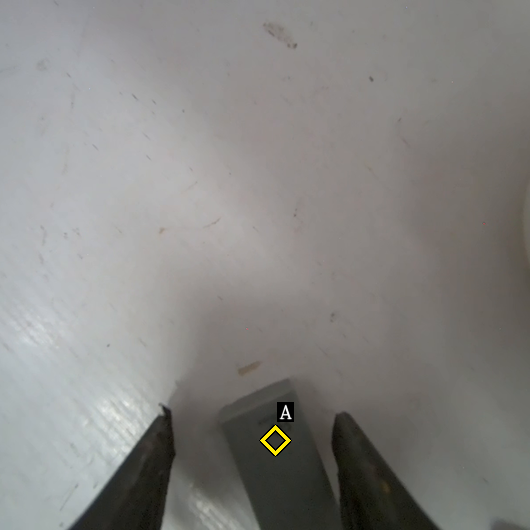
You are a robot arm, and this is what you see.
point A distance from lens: 8.6 centimeters.
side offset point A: 0.7 centimeters right.
